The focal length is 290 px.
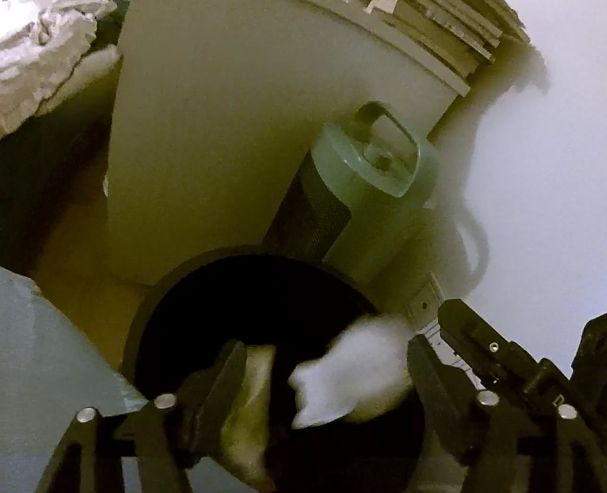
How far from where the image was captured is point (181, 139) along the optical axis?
0.439m

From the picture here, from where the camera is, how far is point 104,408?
8.8 cm

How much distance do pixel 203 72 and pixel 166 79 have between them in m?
0.059

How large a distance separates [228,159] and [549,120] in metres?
0.541

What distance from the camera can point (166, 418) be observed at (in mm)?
64

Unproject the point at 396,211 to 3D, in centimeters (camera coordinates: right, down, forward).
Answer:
(11.2, -4.4, 34.5)

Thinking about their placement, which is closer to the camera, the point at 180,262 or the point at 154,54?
the point at 154,54

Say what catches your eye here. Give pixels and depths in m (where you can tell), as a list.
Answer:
- black bin (161, 303): 0.199 m
- green appliance (362, 188): 0.333 m
- crumpled paper wrapper (249, 419)

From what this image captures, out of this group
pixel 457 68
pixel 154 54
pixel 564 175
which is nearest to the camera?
pixel 564 175

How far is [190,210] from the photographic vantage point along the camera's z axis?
1.799 feet

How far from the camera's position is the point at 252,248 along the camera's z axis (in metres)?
0.278

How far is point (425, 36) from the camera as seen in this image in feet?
1.207

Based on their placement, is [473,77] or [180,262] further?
[180,262]

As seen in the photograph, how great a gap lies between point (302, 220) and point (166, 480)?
0.386m

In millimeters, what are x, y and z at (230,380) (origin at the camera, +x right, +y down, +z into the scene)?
(-26, 45, 91)

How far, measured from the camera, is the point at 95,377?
0.096m

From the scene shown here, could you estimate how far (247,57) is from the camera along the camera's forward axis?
361 millimetres
